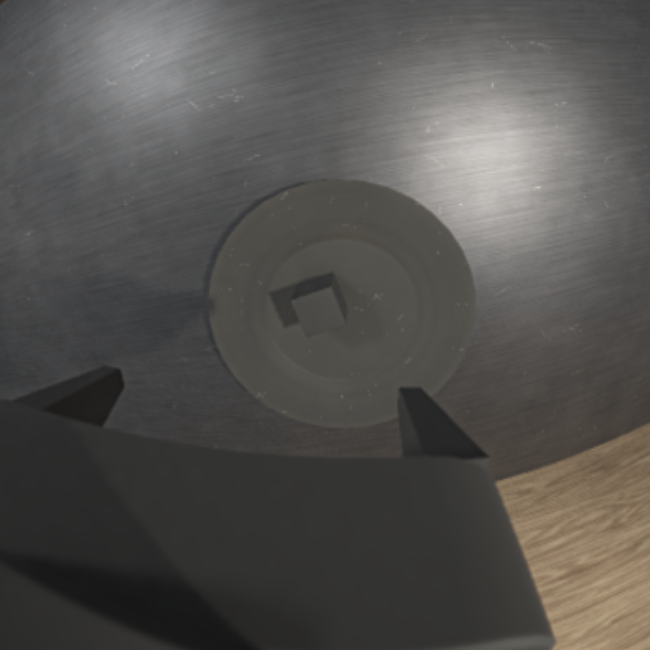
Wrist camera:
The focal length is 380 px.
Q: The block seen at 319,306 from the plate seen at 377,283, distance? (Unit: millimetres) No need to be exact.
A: 60 mm
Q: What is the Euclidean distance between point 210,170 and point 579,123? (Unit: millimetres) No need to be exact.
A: 325 mm
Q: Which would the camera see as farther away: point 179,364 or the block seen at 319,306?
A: point 179,364
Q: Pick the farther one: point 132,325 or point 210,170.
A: point 132,325
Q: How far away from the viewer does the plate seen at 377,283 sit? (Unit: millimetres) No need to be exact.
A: 311 mm
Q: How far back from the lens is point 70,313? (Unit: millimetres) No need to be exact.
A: 353 mm
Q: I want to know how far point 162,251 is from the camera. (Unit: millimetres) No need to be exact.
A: 316 mm
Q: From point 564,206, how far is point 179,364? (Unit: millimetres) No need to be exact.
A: 392 mm
